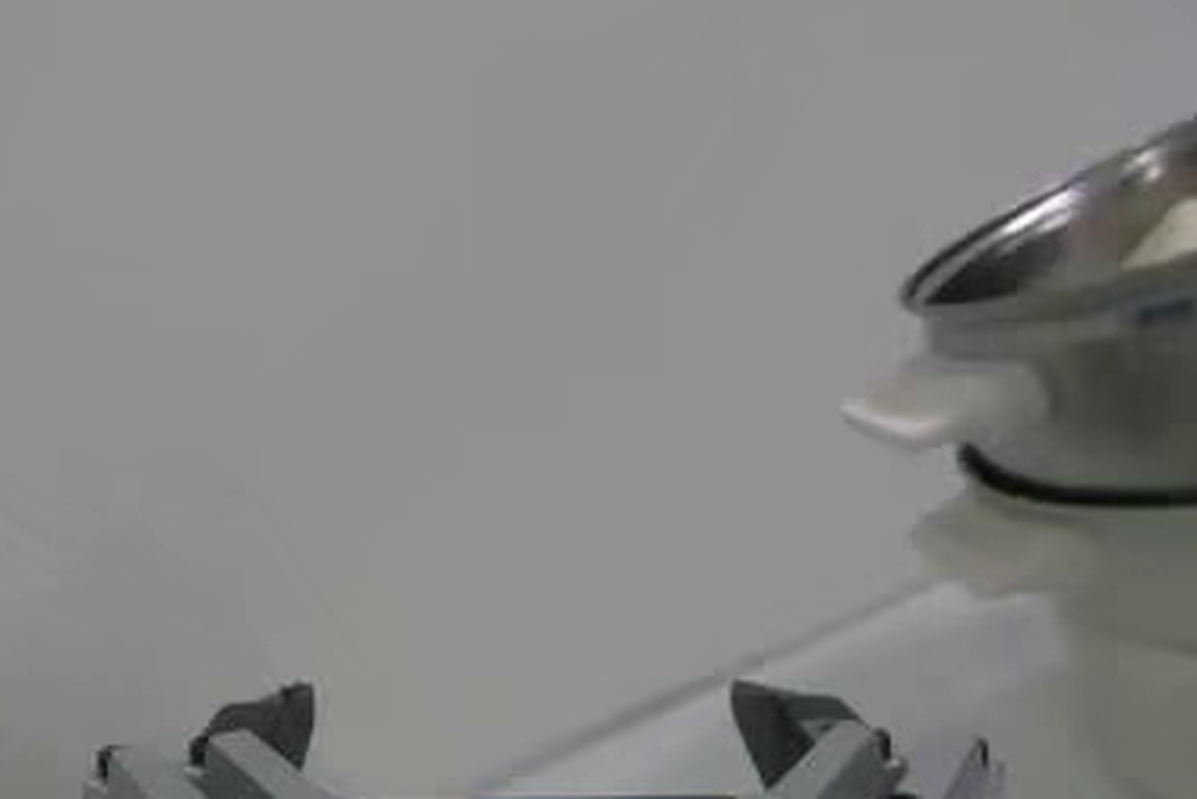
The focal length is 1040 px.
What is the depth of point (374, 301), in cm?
66.4
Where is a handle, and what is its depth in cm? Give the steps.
Pixel: (949, 402)
Edges: (848, 416), (1037, 382)
Span in pixels = sqrt((1037 - 848)^2 + (416 - 382)^2) = 192 px
Real span ≈ 6.6 cm
Depth = focal length * real span / span in pixels = 1040 * 6.6 / 192 = 35.8 cm
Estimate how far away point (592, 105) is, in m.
0.64
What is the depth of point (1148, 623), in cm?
34.2
